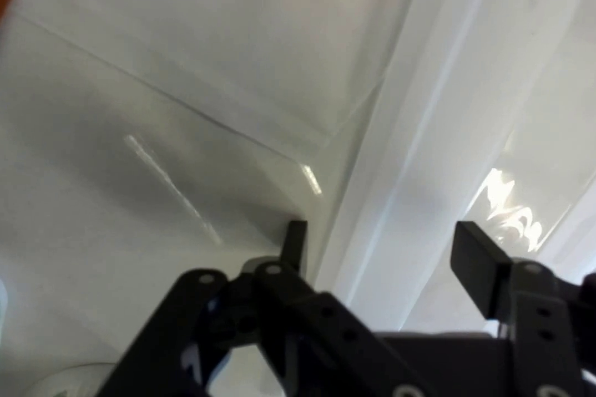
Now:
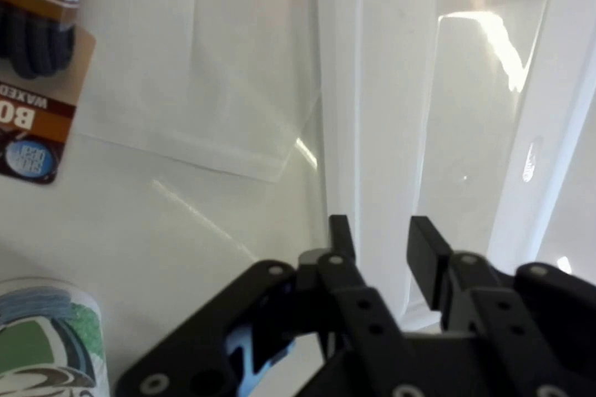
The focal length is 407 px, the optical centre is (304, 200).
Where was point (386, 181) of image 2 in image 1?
[436, 196]
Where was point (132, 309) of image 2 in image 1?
[55, 298]
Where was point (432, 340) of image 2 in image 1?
on the gripper
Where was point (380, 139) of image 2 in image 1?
[449, 140]
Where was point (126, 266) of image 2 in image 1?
[57, 238]
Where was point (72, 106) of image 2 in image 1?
out of view
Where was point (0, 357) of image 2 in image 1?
out of view
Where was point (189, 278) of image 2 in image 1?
[146, 271]
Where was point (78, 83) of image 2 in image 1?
out of view
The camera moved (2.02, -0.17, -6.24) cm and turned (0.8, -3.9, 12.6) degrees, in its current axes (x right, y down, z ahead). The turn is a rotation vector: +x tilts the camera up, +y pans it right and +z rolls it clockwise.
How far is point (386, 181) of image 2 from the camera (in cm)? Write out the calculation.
Match in image 1: (436, 196)
Lens distortion: small
With the camera's turn undone = (436, 196) rotated by (-0.8, 3.9, -12.6) degrees = (463, 169)
Parallax in x = 463 - 386 = 77 px
Pixels from centre = 463 - 304 = 159 px
Depth = (focal length * move right - pixels from centre * move ahead) / parallax = (407 * 2.02 - 159 * (-6.24)) / 77 = (822.14 - (-992.16)) / 77 = 1814.3 / 77 = 23.6 cm
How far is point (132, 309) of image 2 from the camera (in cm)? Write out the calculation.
Match in image 1: (55, 298)
Lens distortion: small
With the camera's turn undone = (55, 298) rotated by (-0.8, 3.9, -12.6) degrees = (117, 348)
Parallax in y = 348 - 309 = 39 px
Pixels from centre = 348 - 200 = 148 px
Depth = (focal length * move down - pixels from centre * move ahead) / parallax = (407 * (-0.17) - 148 * (-6.24)) / 39 = (-69.19 - (-923.52)) / 39 = 854.33 / 39 = 21.9 cm
